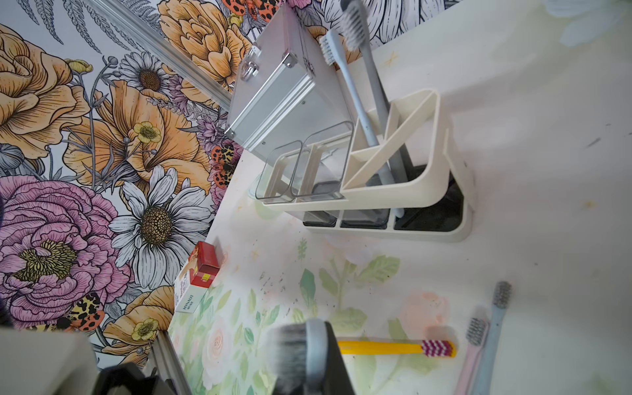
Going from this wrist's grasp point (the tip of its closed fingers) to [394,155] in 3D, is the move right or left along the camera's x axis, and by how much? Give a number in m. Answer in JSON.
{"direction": "right", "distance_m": 0.079}

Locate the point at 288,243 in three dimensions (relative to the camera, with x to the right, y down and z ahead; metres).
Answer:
(-0.040, 0.064, 0.405)

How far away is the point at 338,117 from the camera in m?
0.360

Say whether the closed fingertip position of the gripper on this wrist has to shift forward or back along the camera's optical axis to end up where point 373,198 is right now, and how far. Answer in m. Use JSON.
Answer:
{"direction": "forward", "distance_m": 0.092}

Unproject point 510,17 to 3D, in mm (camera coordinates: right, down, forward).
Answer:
(246, -217, 273)

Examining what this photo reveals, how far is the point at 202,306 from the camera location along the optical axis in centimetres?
53.5

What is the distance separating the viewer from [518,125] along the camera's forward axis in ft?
0.730

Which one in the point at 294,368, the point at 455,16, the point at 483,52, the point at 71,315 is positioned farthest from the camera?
the point at 71,315

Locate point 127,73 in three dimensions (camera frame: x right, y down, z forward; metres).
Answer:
(-0.499, -0.338, 0.604)

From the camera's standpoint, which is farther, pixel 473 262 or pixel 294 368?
pixel 473 262

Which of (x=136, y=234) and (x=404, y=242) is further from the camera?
(x=136, y=234)

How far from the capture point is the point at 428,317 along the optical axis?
0.701ft

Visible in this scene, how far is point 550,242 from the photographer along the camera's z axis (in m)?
0.177

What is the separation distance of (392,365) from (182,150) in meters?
0.750

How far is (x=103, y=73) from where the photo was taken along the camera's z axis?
0.572m

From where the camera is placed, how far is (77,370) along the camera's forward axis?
6.4 centimetres

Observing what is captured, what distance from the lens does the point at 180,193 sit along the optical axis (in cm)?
69.7

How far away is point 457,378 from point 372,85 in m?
0.233

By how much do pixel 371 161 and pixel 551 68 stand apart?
0.713 ft

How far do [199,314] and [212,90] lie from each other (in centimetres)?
63.5

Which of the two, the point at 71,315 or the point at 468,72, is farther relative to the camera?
the point at 71,315

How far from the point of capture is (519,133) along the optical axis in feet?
0.720

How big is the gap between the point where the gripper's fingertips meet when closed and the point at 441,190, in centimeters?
13.1

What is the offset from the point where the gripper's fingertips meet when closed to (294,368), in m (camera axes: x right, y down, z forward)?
(-0.005, -0.003, -0.026)

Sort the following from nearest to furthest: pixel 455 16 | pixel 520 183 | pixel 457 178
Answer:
pixel 457 178 → pixel 520 183 → pixel 455 16

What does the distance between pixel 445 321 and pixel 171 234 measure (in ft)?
2.399

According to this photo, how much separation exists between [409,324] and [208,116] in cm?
79.5
